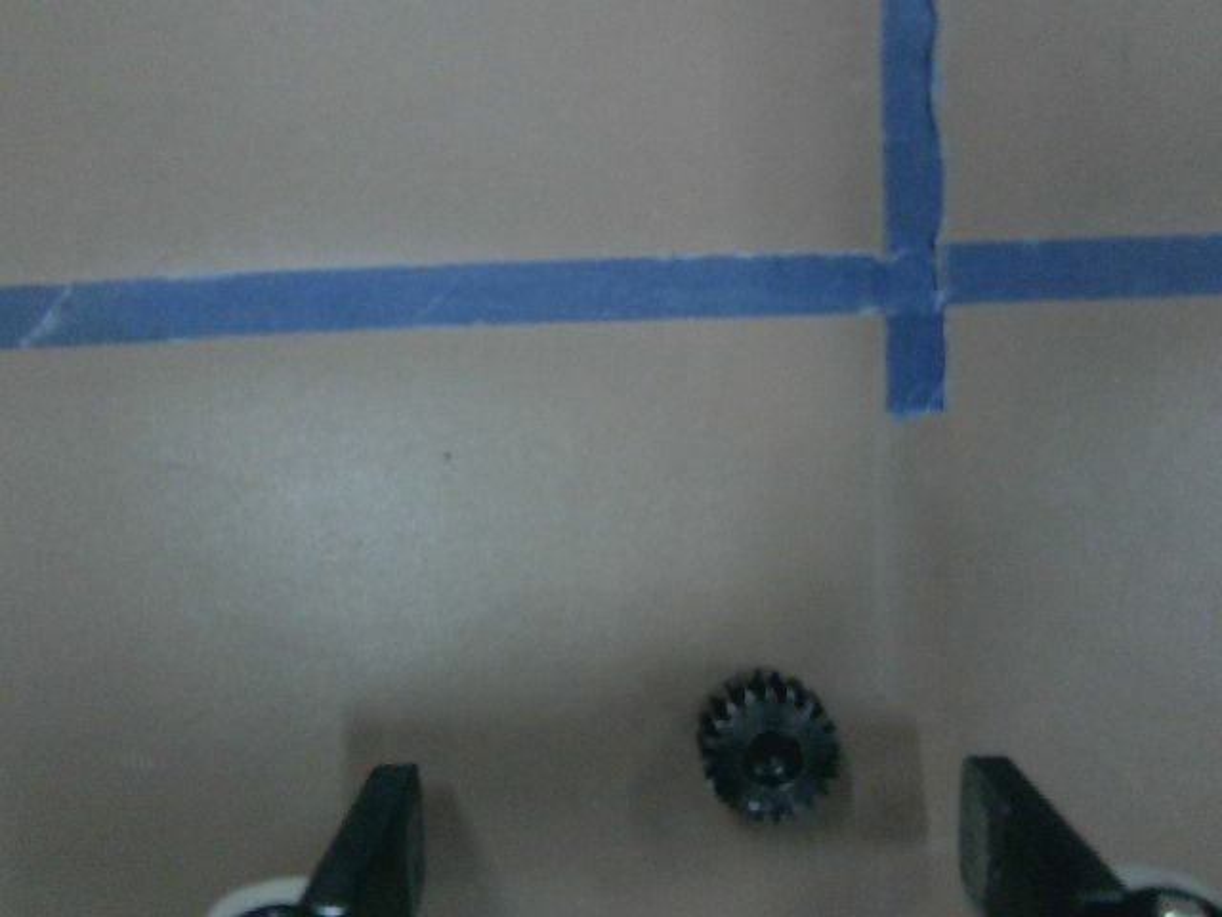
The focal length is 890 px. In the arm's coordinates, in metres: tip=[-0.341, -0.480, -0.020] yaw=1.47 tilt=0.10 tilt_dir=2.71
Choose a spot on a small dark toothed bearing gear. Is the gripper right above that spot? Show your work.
Small dark toothed bearing gear: pixel (770, 749)
Spot straight below the gripper: (684, 779)
Error right in the picture ≈ 0.012 m
Error up in the picture ≈ 0.012 m
Picture right, in the arm's axes = (cos(yaw), sin(yaw)) = (cos(1.47), sin(1.47)) = (0.101, 0.995)
Picture up, in the arm's axes = (-sin(yaw), cos(yaw)) = (-0.995, 0.101)
Move = error right · picture right + error up · picture up = 0.012 · (0.101, 0.995) + 0.012 · (-0.995, 0.101) = (-0.011, 0.013) m
Target = tip + move = (-0.341, -0.480) + (-0.011, 0.013) = (-0.352, -0.467) m
Length of the move = √((-0.011)² + 0.013²) = 0.017 m
Lined up (within 0.02 m)? 0.017 < 0.02, so yes
